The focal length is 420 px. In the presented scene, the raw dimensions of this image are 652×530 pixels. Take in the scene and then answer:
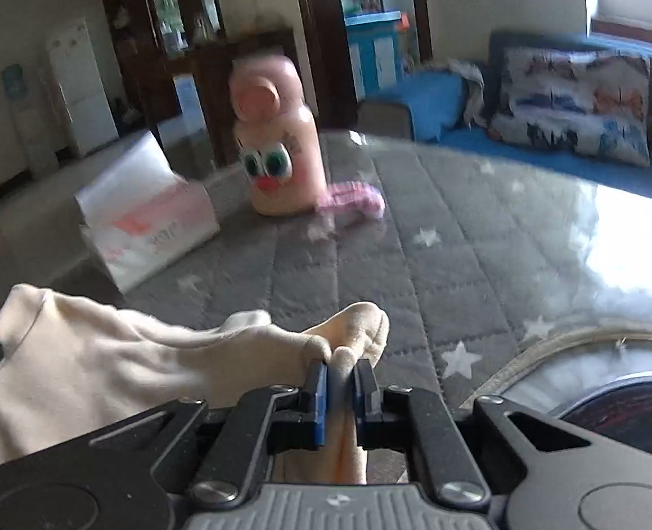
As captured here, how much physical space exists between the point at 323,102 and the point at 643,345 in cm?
260.7

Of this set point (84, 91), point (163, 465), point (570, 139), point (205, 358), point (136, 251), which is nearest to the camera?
point (163, 465)

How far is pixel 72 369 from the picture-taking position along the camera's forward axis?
21.9 centimetres

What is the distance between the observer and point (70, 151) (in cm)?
386.4

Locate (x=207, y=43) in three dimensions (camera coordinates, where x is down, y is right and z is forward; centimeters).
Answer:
(-138.7, -75.2, 227.5)

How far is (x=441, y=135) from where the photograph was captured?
4.537 feet

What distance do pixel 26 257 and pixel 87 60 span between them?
7.815 feet

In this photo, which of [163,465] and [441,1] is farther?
[441,1]

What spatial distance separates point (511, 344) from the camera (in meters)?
0.240

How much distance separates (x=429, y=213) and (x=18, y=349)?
1.169ft

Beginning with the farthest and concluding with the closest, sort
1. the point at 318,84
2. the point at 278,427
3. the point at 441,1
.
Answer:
the point at 318,84
the point at 441,1
the point at 278,427

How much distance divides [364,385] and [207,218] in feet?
1.087

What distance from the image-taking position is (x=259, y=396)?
0.090 meters

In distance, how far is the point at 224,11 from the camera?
8.584 feet

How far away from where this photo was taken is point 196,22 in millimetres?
2492

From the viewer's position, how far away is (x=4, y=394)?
0.612ft

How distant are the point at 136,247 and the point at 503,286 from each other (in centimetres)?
31.3

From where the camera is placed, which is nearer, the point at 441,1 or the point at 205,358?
the point at 205,358

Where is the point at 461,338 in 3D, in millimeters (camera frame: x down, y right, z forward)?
(47, 86, 253)

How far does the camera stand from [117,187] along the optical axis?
0.358m

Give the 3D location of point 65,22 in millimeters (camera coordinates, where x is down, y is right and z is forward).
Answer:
(-2702, -2928, 3390)

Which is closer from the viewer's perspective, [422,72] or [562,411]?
[562,411]

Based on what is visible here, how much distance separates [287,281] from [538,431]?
27.1 cm
